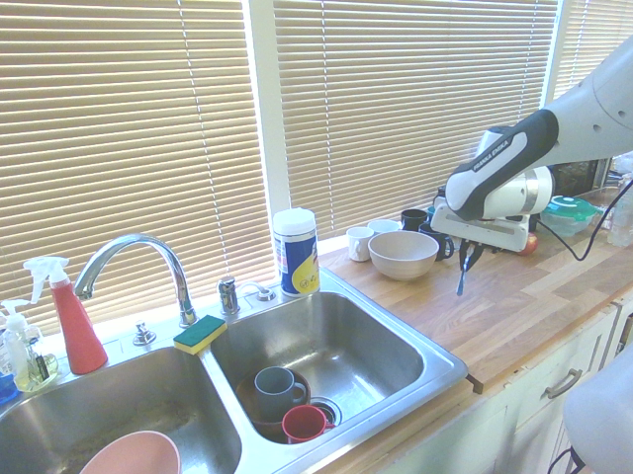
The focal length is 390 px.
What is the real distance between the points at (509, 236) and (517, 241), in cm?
1.9
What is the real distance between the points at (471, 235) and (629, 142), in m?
0.413
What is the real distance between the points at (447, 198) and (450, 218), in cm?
17.9
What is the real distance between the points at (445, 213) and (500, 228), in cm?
11.5
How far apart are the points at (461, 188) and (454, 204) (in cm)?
3.4
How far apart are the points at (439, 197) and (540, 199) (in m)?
0.228
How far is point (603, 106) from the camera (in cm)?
44.0
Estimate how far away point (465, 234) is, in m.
0.859
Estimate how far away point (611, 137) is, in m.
0.457
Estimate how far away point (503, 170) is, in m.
0.563
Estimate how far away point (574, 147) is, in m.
0.487
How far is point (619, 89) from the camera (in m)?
0.419
